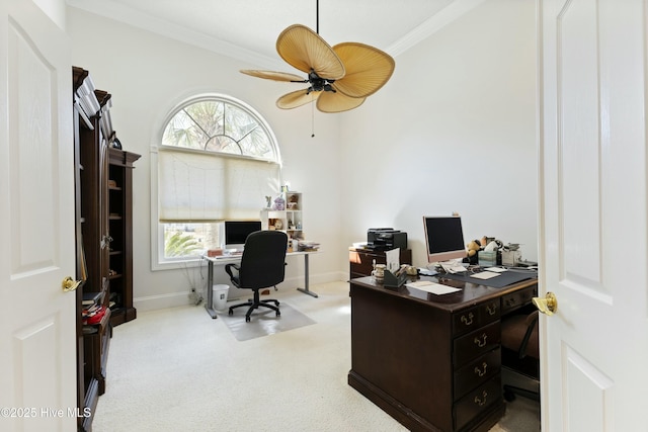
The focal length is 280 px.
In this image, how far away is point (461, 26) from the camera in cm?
346

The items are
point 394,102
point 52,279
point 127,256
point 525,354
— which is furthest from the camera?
point 394,102

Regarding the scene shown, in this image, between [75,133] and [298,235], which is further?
[298,235]

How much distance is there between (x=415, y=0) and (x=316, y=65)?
2230 millimetres

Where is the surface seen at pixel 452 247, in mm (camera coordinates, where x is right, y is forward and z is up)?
(1090, 2396, -267)

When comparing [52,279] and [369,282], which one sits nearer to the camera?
[52,279]

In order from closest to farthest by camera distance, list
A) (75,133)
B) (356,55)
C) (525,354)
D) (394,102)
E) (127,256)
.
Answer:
1. (75,133)
2. (525,354)
3. (356,55)
4. (127,256)
5. (394,102)

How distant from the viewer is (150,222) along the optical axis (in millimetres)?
3645

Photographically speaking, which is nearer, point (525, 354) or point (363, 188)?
point (525, 354)

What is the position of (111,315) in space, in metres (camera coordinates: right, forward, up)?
(-2.35, 3.12, -1.10)

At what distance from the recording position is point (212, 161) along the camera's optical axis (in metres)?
4.13

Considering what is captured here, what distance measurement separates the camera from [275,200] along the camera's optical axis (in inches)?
179

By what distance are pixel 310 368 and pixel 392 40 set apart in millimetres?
4386

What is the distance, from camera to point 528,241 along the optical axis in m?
2.87

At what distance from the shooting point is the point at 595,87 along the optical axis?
0.72 meters

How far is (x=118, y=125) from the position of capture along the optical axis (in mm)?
3457

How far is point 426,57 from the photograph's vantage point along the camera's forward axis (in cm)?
387

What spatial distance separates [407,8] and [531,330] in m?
3.72

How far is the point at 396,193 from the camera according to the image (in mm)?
4301

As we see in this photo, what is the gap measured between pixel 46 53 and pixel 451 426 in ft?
8.01

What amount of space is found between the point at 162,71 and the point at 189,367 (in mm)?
3633

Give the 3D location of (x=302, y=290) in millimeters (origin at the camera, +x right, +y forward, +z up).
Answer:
(-351, 4547, -1209)

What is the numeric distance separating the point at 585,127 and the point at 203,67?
4.49 m
